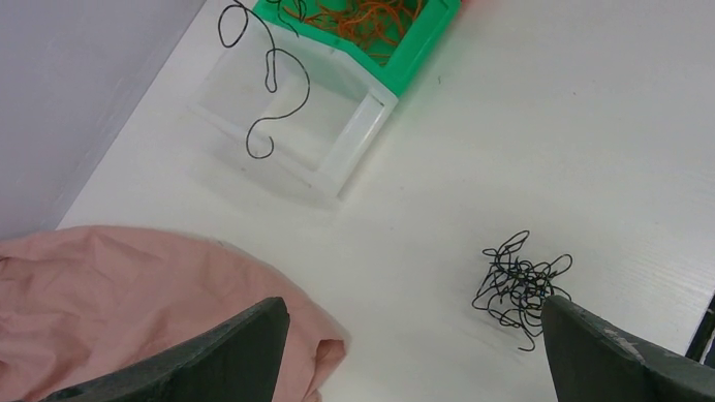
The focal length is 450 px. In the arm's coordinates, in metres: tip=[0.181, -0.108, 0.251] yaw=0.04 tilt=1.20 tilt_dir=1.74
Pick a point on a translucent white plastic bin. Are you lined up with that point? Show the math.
Translucent white plastic bin: at (365, 102)
Going straight down, the gripper lands at: (512, 351)
Offset right in the picture ≈ -0.117 m
Offset up in the picture ≈ 0.235 m
Picture right, in the arm's axes = (cos(yaw), sin(yaw)) = (cos(0.04), sin(0.04)) = (0.999, 0.040)
Picture up, in the arm's axes = (-sin(yaw), cos(yaw)) = (-0.040, 0.999)
Move = offset right × picture right + offset up × picture up = -0.117 × (0.999, 0.040) + 0.235 × (-0.040, 0.999) = (-0.126, 0.230) m
New position = tip + move = (0.181, -0.108) + (-0.126, 0.230) = (0.055, 0.122) m
Distance to move = √((-0.126)² + 0.230²) = 0.262 m
Lined up (within 0.02 m)? 0.262 ≥ 0.02, so no
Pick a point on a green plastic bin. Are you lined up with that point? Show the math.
Green plastic bin: at (395, 74)
Going straight down, the gripper lands at: (512, 351)
Offset right in the picture ≈ -0.088 m
Offset up in the picture ≈ 0.265 m
Picture right, in the arm's axes = (cos(yaw), sin(yaw)) = (cos(0.04), sin(0.04)) = (0.999, 0.040)
Picture up, in the arm's axes = (-sin(yaw), cos(yaw)) = (-0.040, 0.999)
Move = offset right × picture right + offset up × picture up = -0.088 × (0.999, 0.040) + 0.265 × (-0.040, 0.999) = (-0.099, 0.261) m
New position = tip + move = (0.181, -0.108) + (-0.099, 0.261) = (0.082, 0.153) m
Distance to move = √((-0.099)² + 0.261²) = 0.279 m
Lined up (within 0.02 m)? 0.279 ≥ 0.02, so no
